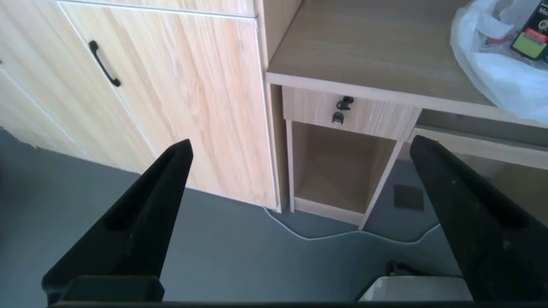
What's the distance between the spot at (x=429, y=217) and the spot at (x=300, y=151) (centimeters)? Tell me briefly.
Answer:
Somewhere around 60.5cm.
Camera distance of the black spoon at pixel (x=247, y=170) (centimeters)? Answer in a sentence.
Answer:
I'd need a view that shows the black spoon, and this one doesn't.
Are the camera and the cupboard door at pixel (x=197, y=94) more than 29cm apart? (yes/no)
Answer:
Yes.
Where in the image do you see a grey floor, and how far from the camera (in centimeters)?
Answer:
(x=214, y=248), 106.9cm
